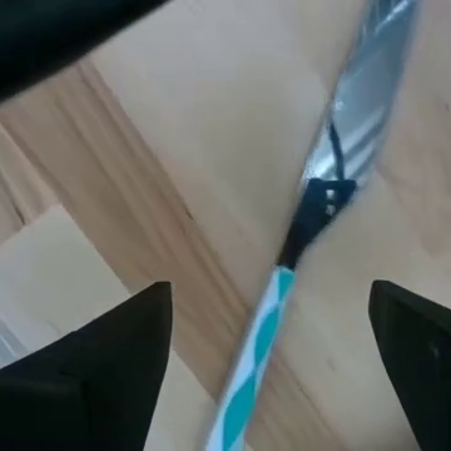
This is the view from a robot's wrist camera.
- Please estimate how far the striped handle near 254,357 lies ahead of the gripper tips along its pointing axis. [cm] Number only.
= 1.7
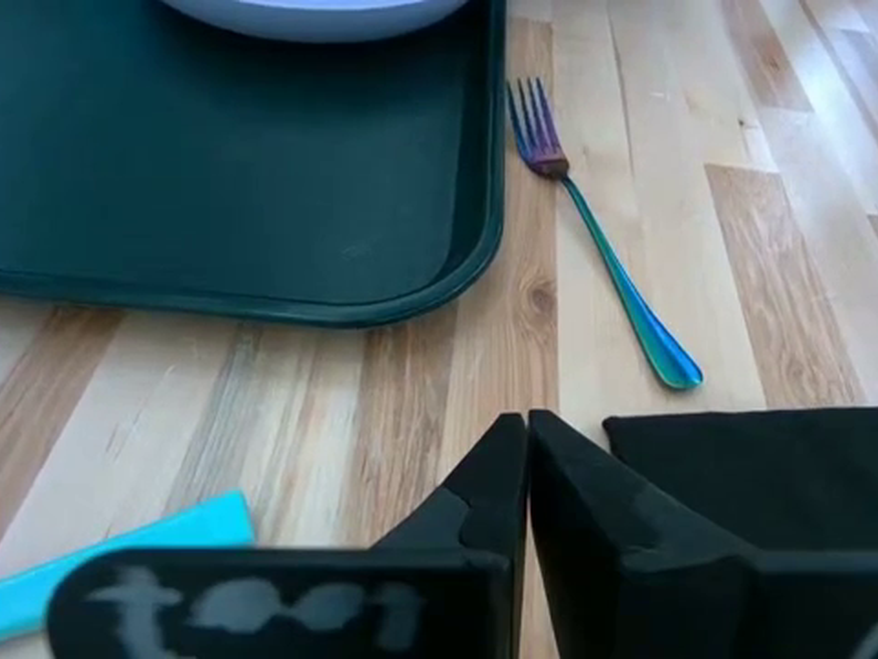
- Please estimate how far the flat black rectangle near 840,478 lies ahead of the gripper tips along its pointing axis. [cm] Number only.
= 9.3
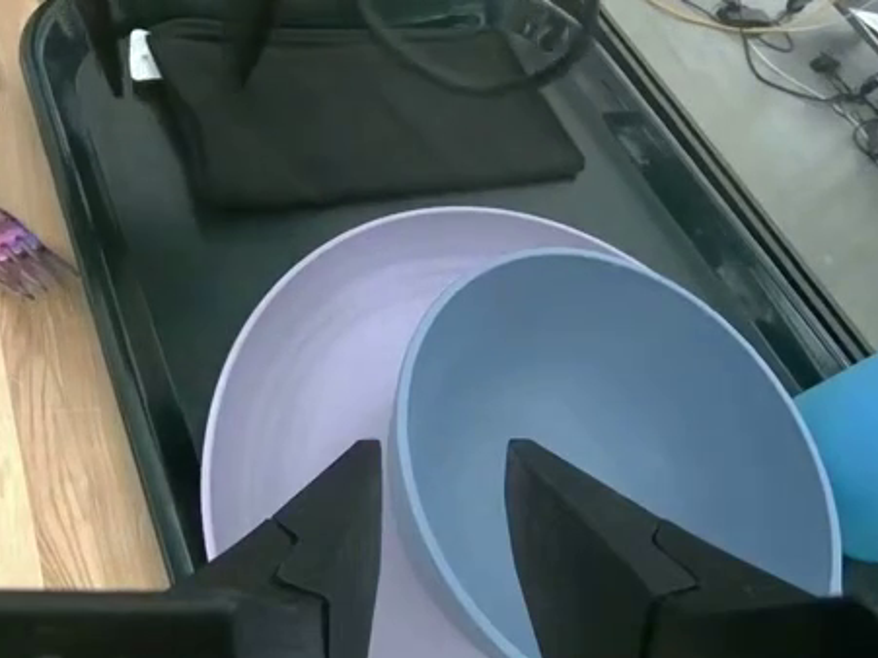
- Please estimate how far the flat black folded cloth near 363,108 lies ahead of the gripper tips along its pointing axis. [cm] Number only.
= 29.1
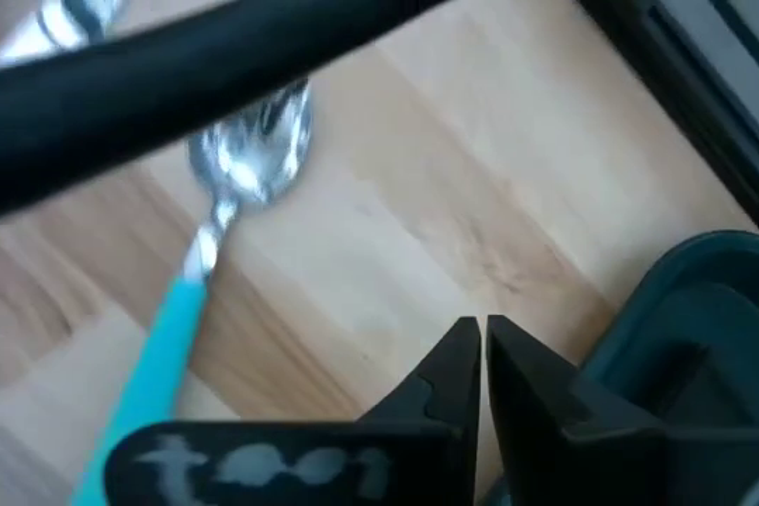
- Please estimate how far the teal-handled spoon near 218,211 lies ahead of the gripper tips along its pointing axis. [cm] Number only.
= 5.6
